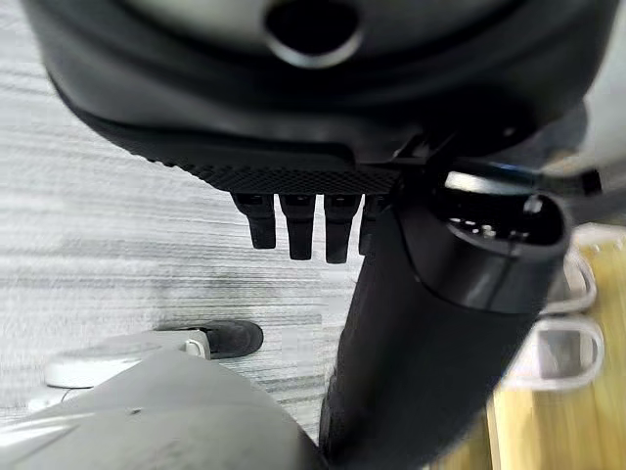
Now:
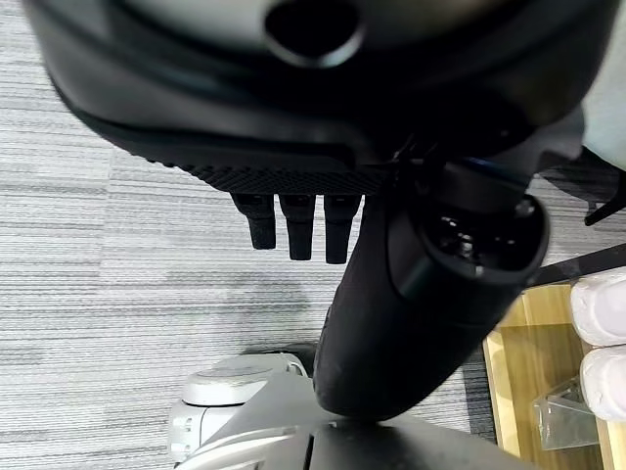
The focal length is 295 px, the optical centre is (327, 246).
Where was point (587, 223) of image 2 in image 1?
hidden
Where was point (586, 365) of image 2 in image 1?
hidden
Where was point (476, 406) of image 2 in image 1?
hidden
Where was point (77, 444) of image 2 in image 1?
out of view
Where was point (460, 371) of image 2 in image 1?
hidden
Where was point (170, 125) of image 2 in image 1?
on the gripper
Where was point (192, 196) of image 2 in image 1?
[97, 154]
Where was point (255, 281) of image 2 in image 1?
[172, 253]
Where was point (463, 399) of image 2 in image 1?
hidden
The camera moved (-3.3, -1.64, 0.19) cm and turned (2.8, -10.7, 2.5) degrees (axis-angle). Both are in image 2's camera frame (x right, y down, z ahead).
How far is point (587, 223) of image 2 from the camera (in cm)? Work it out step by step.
Same point in image 1: hidden, so can't triangulate
Estimated depth ≈ 68.7 cm
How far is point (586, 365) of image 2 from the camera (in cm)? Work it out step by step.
Same point in image 1: hidden, so can't triangulate
Estimated depth ≈ 32.9 cm
